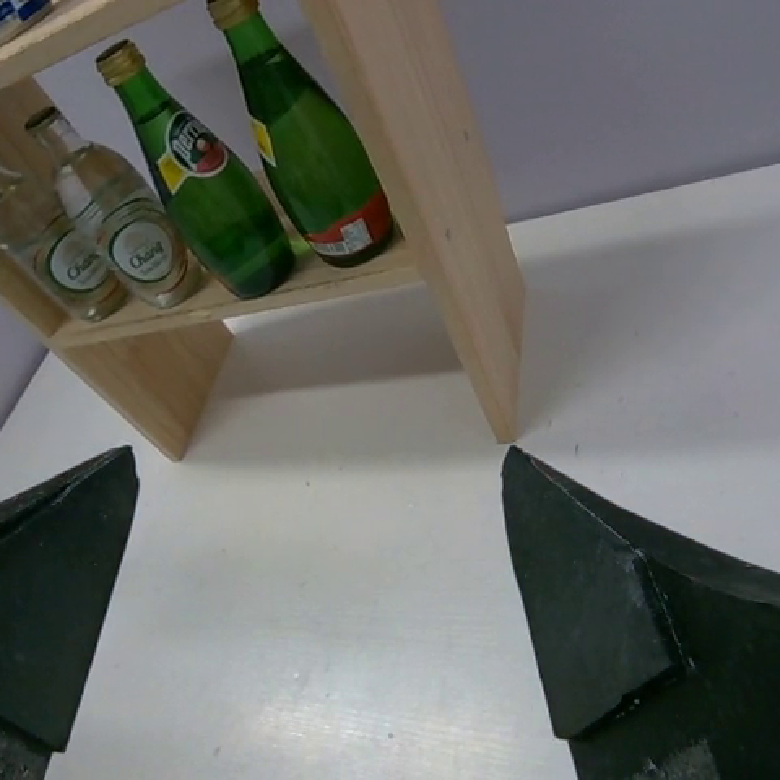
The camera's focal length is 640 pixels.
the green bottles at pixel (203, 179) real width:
5.4 cm
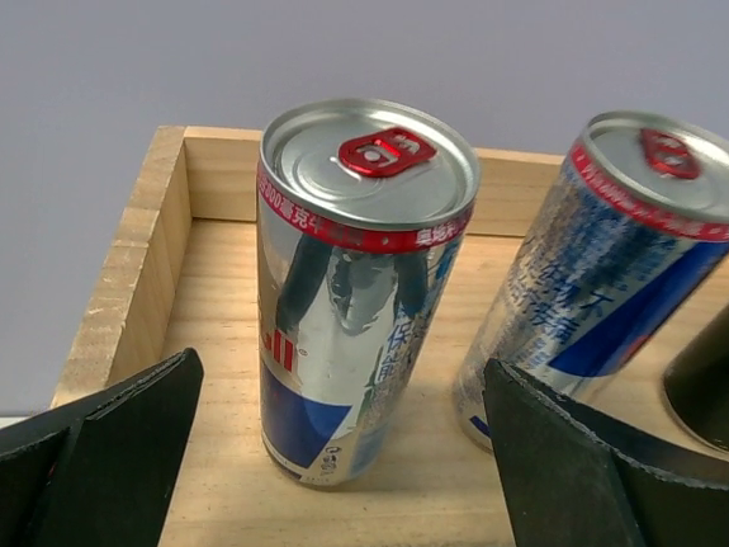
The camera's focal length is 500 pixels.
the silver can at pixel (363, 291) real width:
5.0 cm
